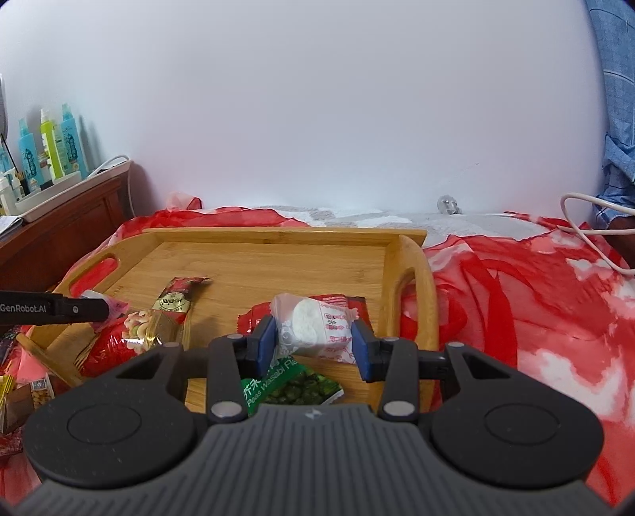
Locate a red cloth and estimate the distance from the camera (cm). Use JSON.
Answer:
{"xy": [516, 302], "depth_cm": 20.5}

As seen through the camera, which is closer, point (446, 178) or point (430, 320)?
point (430, 320)

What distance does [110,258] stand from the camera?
306 millimetres

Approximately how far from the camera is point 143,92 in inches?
18.75

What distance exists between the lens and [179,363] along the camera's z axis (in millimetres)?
77

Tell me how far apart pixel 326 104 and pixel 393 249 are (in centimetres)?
28.3

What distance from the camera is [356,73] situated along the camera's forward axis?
0.39 meters

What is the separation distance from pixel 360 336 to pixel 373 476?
74mm

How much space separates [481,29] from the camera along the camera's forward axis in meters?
0.29

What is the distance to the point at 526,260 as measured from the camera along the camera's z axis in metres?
0.27

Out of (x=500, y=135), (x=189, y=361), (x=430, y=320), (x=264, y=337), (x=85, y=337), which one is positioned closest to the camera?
(x=189, y=361)

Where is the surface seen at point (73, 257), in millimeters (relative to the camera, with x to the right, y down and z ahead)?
(-446, 5, 412)

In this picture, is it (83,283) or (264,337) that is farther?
(83,283)

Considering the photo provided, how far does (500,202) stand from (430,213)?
0.14 meters

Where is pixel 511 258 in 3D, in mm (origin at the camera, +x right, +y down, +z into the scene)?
(211, 5, 269)

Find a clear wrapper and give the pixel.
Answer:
(314, 326)

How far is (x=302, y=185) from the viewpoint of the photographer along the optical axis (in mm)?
505

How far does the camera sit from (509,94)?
0.33 meters

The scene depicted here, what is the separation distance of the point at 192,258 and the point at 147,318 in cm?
15.2
